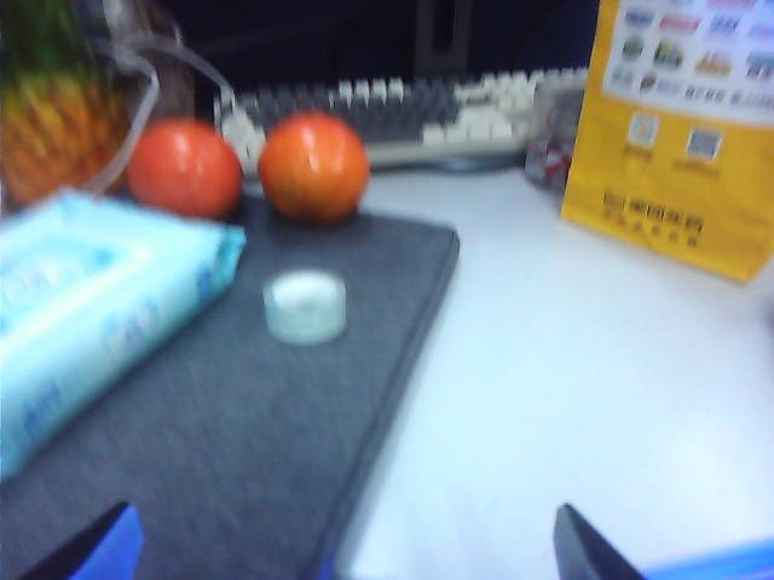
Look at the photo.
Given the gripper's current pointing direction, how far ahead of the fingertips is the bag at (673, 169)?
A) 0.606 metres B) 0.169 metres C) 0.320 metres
C
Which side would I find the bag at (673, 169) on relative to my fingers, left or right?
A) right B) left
A
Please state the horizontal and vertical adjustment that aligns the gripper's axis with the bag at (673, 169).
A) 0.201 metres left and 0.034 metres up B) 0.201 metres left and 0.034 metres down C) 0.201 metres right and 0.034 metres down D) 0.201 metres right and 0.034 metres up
C
